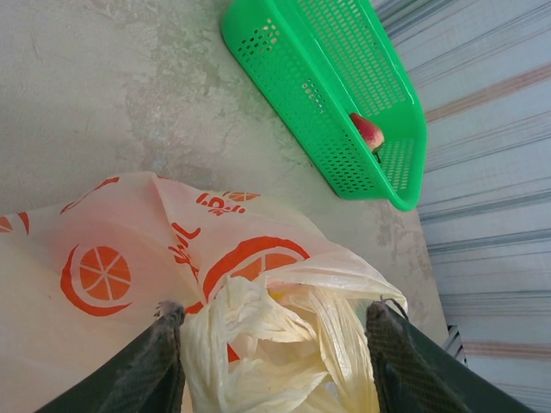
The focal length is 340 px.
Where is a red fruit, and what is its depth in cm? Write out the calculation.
Position in the image: (374, 137)
Opposite edges: (359, 115), (380, 147)
Size in pixels = √((380 − 359)² + (147 − 115)²) = 38 px
Actual size ≈ 6.4 cm
Distance from the camera = focal length × actual size ÷ size in pixels = 340 × 6.4 ÷ 38 = 57.3 cm
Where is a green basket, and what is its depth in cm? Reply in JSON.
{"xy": [324, 53], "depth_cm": 56.2}
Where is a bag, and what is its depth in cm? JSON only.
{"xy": [58, 287], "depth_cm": 22.0}
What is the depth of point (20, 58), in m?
0.240
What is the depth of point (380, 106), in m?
0.597
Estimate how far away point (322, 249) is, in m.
0.147
